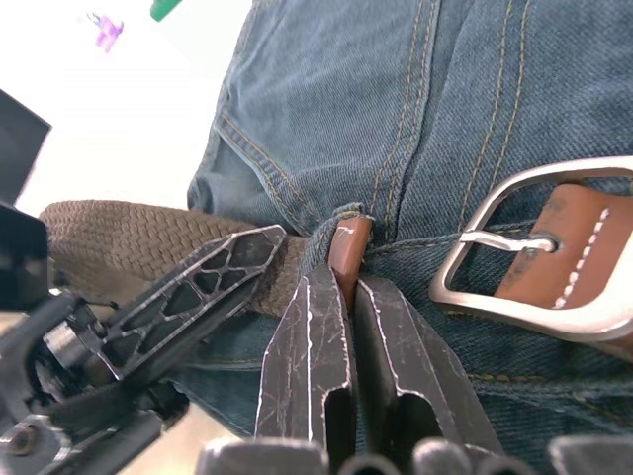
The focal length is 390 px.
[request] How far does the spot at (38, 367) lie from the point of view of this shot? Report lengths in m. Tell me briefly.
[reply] The z-distance from the camera to the spot at (38, 367) is 0.119 m.
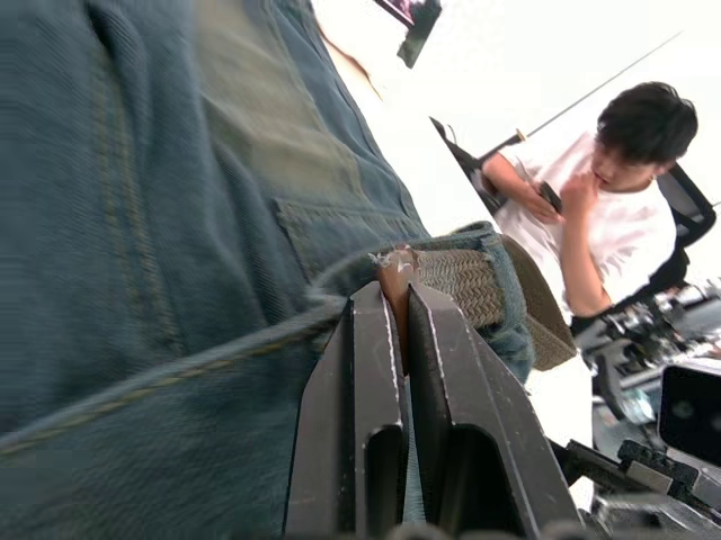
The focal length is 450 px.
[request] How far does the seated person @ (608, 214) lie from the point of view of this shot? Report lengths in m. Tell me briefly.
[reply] The z-distance from the camera to the seated person @ (608, 214) is 1.217 m.
